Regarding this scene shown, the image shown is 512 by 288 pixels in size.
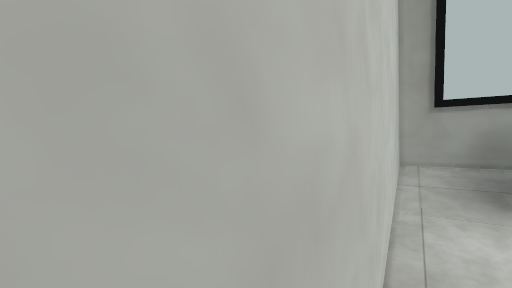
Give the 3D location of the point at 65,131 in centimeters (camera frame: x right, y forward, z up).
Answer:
(-8.8, 11.8, 0.6)

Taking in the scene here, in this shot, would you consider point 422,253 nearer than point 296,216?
No

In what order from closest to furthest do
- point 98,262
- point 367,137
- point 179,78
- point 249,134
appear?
point 98,262
point 179,78
point 249,134
point 367,137

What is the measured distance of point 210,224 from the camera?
20.3 cm

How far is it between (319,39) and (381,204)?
1.15 m

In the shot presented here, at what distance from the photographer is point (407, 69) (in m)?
2.89

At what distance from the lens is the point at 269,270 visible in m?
0.29

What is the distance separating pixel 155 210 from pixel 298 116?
0.25 metres

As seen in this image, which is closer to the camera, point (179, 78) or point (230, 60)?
point (179, 78)

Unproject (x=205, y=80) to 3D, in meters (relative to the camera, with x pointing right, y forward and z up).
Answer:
(-0.039, 0.197, 0.049)

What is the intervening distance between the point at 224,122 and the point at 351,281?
65.9 cm

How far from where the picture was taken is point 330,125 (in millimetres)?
498

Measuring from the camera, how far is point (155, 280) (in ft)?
0.52

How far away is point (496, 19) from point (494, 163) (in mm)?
1438

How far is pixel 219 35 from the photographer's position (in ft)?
0.69

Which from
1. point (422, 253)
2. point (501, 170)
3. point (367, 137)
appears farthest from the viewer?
point (501, 170)

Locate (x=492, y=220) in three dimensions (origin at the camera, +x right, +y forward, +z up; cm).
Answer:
(172.6, 185.5, -55.8)

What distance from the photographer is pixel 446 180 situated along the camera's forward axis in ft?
8.50

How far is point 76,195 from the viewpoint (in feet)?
0.40

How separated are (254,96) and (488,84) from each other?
10.810 ft

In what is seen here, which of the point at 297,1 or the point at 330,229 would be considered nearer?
the point at 297,1

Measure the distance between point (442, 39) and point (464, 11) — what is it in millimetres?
282

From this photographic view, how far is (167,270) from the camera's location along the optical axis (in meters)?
0.17
